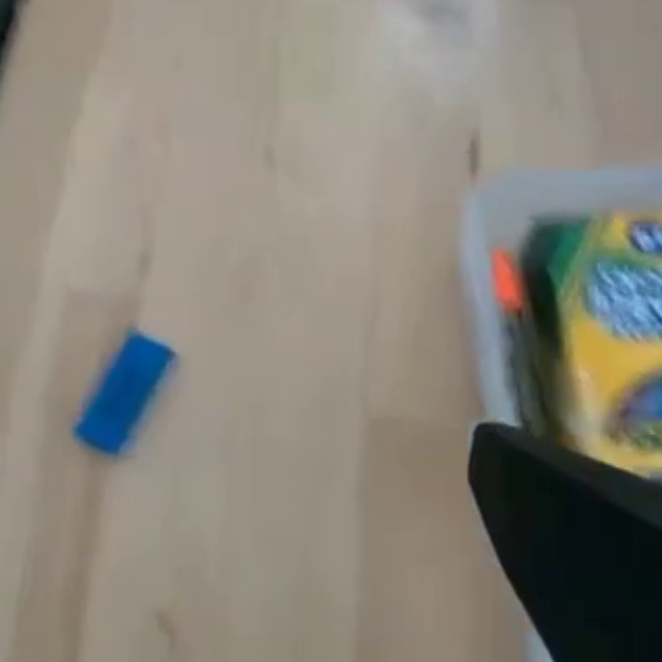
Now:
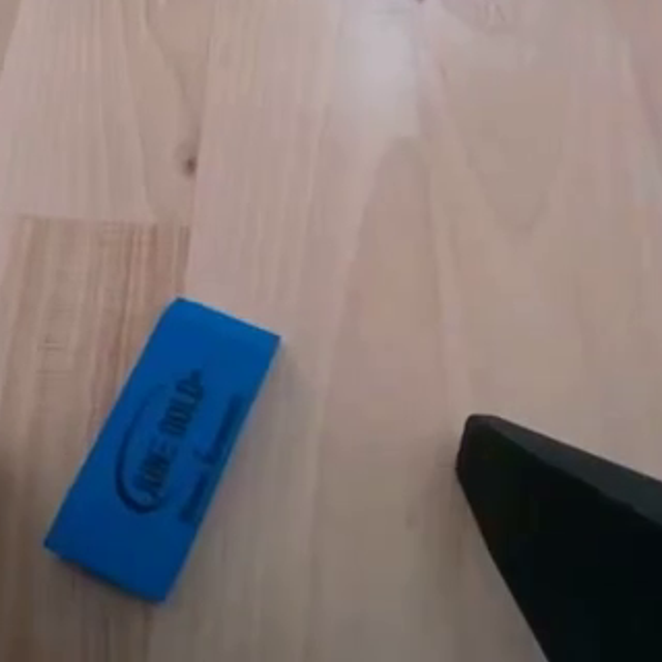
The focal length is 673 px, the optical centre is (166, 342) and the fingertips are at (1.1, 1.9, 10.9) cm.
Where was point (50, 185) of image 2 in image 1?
[80, 269]
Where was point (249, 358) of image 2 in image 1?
[157, 361]
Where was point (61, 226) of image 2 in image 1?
[83, 295]
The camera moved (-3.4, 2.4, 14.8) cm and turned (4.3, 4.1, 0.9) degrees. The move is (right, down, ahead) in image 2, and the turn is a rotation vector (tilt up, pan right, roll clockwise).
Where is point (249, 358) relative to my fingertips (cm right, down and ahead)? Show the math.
In image 1: (157, 361)
Lens distortion: small
With the camera's turn undone = (157, 361) rotated by (-4.3, -4.1, -0.9) degrees = (109, 412)
Disparity in x = 109 − 249 = -140 px
Pixels from centre = 109 − 166 = -57 px
Depth = (focal length × move right − pixels from centre × move ahead) ÷ disparity = (673 × (-3.4) − (-57) × 14.8) ÷ (-140) = (-2288.2 − (-843.6)) ÷ (-140) = -1444.6 ÷ (-140) = 10.3 cm
Right of the camera = (x − centre x) × depth ÷ focal length = (249 − 166) × 10.3 ÷ 673 = 1.3 cm
Down from the camera = (y − centre y) × depth ÷ focal length = (358 − 342) × 10.3 ÷ 673 = 0.2 cm
Offset = (right, down, depth) − fingertips = (1.3, 0.2, 10.3) − (1.1, 1.9, 10.9) = (0.2, -1.7, -0.6) cm
Would the fingertips close on that exact spot? maybe
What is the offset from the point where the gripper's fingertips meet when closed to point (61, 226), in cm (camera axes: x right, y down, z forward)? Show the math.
In image 1: (83, 295)
Lens distortion: small
With the camera's turn undone = (83, 295) rotated by (-4.3, -4.1, -0.9) degrees = (33, 347)
Disparity in y = 347 − 226 = 121 px
Pixels from centre = 347 − 342 = 5 px
Depth = (focal length × move down − pixels from centre × move ahead) ÷ disparity = (673 × 2.4 − 5 × 14.8) ÷ 121 = (1615.2 − 74) ÷ 121 = 1541.2 ÷ 121 = 12.7 cm
Right of the camera = (x − centre x) × depth ÷ focal length = (61 − 166) × 12.7 ÷ 673 = -2.0 cm
Down from the camera = (y − centre y) × depth ÷ focal length = (226 − 342) × 12.7 ÷ 673 = -2.2 cm
Offset = (right, down, depth) − fingertips = (-2.0, -2.2, 12.7) − (1.1, 1.9, 10.9) = (-3.1, -4.1, 1.8) cm
Would the fingertips close on that exact spot? no
